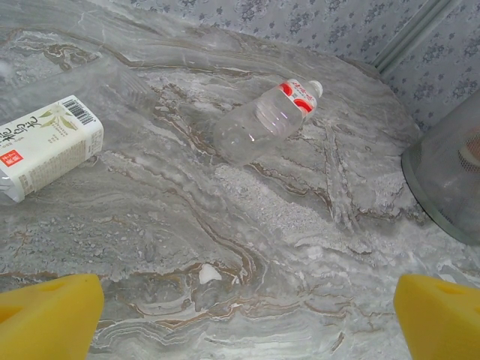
- With x counting up from the image's left edge, would assigning the labelled bottle at pixel (252, 129)'s x to the barcode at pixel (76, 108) by mistake give an x that is too small or too large?
- too large
- For the longest reach from an image edge to the barcode, should the arm enter from the left or right edge?
- right
